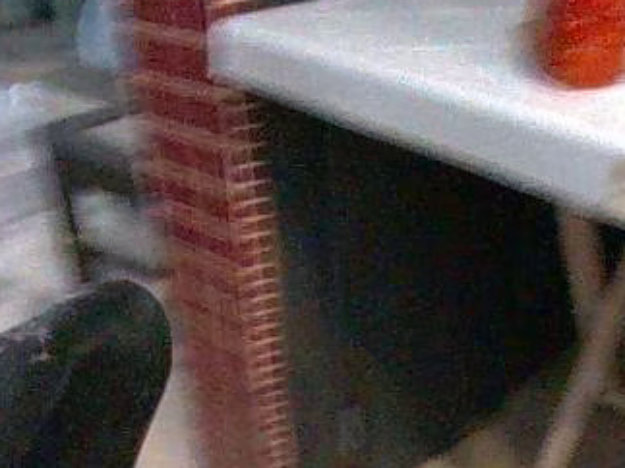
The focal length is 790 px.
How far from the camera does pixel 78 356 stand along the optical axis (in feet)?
0.25

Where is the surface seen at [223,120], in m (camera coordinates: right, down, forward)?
(-0.081, -0.104, 0.741)

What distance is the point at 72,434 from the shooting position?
73 mm

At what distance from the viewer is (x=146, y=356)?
0.308ft

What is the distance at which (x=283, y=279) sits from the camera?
32.70 inches

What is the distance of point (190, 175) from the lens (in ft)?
2.67

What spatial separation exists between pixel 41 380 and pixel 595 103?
44.5cm

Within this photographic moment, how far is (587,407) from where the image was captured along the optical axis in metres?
0.90

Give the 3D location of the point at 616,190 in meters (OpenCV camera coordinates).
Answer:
(0.165, -0.024, 0.424)

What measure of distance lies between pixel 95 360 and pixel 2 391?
0.43 inches

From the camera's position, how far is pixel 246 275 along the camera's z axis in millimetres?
813

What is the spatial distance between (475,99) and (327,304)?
444 millimetres

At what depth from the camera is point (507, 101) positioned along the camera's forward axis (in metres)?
0.47

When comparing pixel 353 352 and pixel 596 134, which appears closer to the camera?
pixel 596 134

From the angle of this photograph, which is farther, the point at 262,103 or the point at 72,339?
the point at 262,103

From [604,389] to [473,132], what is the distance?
25.60 inches

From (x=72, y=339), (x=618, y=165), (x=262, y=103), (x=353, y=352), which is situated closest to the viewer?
(x=72, y=339)

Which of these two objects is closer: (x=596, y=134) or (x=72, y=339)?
(x=72, y=339)

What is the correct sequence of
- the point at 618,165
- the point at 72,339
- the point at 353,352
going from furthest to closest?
the point at 353,352 → the point at 618,165 → the point at 72,339

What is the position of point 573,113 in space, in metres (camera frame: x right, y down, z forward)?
(0.149, -0.069, 0.450)

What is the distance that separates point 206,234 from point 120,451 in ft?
2.48

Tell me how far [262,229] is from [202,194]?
0.246 feet

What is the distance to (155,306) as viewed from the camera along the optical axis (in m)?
0.10
